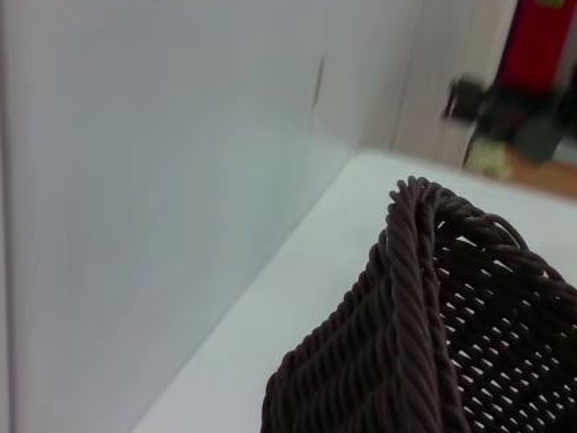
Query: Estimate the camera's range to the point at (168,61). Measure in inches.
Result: 15.6 in
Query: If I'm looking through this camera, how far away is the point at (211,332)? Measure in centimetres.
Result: 58.4 cm
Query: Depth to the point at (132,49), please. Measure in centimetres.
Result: 35.8 cm
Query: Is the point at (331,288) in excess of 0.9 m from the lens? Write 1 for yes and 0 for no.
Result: 0
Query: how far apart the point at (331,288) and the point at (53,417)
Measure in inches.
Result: 11.6 in
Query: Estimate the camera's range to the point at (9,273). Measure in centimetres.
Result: 32.1 cm
